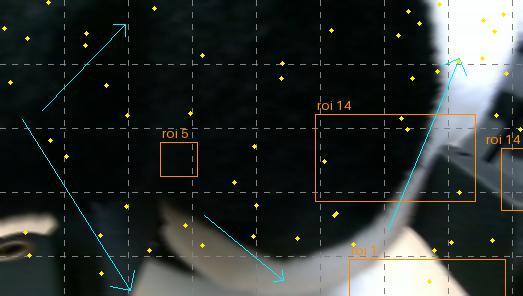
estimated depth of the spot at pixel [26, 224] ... 242 millimetres
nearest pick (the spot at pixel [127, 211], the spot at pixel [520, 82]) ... the spot at pixel [127, 211]
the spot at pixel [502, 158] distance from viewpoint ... 1221 millimetres
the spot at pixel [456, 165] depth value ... 84 millimetres
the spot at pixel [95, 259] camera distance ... 67 millimetres
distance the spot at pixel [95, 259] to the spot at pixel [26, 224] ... 214 millimetres
